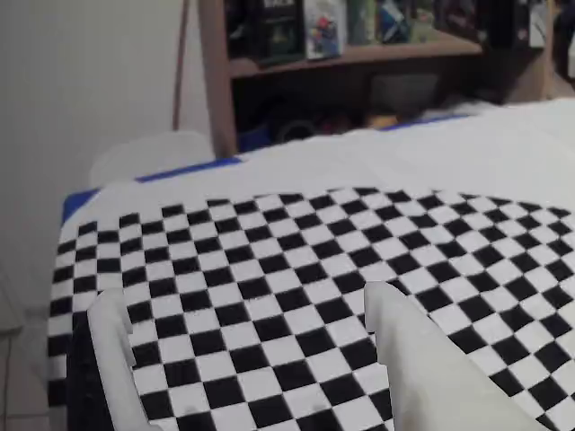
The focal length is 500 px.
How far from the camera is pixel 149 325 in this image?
293 millimetres

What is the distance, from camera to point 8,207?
43.61 inches

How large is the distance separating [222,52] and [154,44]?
304mm

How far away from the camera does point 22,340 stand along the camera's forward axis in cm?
131.6

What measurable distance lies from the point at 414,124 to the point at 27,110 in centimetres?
97.8

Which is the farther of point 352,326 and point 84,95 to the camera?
point 84,95

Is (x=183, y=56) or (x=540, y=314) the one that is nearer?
(x=540, y=314)

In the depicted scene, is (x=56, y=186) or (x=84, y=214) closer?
(x=84, y=214)

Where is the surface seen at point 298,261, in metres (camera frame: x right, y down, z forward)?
(-0.017, 0.035, 0.349)

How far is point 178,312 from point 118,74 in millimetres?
938

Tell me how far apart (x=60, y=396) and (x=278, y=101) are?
991 mm

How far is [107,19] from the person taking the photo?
0.97m

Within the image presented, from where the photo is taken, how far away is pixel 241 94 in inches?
48.62

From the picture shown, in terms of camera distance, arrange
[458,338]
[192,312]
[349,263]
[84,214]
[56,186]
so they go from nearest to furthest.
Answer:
[458,338]
[192,312]
[349,263]
[84,214]
[56,186]

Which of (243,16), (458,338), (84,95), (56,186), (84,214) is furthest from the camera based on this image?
(56,186)

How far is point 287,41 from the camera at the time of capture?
885 millimetres

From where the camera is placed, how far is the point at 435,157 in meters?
0.48

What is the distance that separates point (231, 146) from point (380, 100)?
53.5cm

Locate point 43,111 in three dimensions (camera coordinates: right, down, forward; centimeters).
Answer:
(-70.3, -25.2, 102.3)

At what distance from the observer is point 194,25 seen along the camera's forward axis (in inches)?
41.56

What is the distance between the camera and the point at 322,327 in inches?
11.53

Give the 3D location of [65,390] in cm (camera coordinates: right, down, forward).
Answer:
(-15.5, 10.7, 23.7)

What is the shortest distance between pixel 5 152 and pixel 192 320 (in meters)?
1.08
